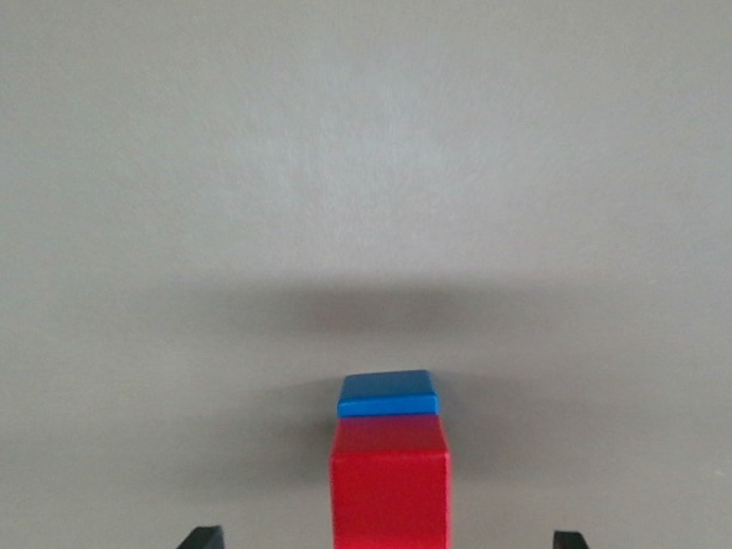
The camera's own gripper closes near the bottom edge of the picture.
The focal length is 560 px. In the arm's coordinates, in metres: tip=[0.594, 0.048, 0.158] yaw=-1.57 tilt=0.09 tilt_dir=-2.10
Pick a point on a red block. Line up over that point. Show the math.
Red block: pixel (389, 486)
Spot straight below the gripper: (389, 460)
Error right in the picture ≈ 0.000 m
Error up in the picture ≈ -0.011 m
Picture right, in the arm's axes = (cos(yaw), sin(yaw)) = (cos(-1.57), sin(-1.57)) = (0.001, -1.000)
Picture up, in the arm's axes = (-sin(yaw), cos(yaw)) = (1.000, 0.001)
Move = error right × picture right + error up × picture up = 0.000 × (0.001, -1.000) + (-0.011) × (1.000, 0.001) = (-0.011, 0.000) m
New position = tip + move = (0.594, 0.048) + (-0.011, 0.000) = (0.583, 0.048) m
Distance to move = √((-0.011)² + 0.000²) = 0.011 m
Already lined up (within 0.02 m)? 0.011 < 0.02, so yes
